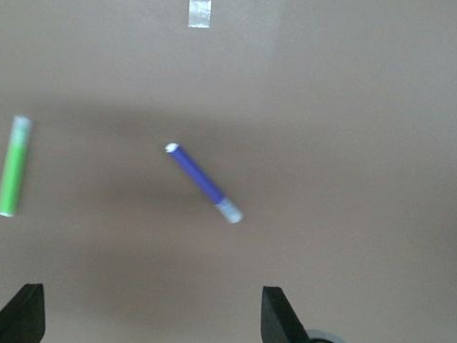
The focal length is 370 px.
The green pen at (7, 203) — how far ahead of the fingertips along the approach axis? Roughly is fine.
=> I'd say 30cm.
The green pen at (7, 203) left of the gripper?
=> yes
